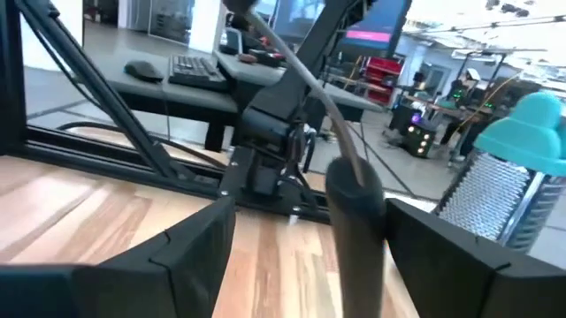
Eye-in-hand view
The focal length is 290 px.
Is the point at (211, 12) nearer to the camera than the point at (245, 103), or the other way round? Format: JSON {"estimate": "point at (245, 103)"}
Is the point at (371, 268) nearer to the camera than the point at (199, 273), or the other way round? Format: JSON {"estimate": "point at (199, 273)"}
Is the point at (61, 126) nearer to the camera than the point at (75, 57), or the other way round? Format: JSON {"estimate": "point at (75, 57)"}
Could you estimate how far the point at (67, 93) is from the camera, in cm? Format: JSON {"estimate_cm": 280.5}
Next, the distance between the point at (245, 103) and the point at (199, 273). Use cm. Format: JSON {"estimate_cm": 69.5}
how far between the point at (211, 12) and the point at (61, 126)
Use cm. Format: JSON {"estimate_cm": 463.0}
Please estimate how far the point at (75, 57) lies from the point at (67, 93). Use cm. Format: JSON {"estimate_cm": 311.7}
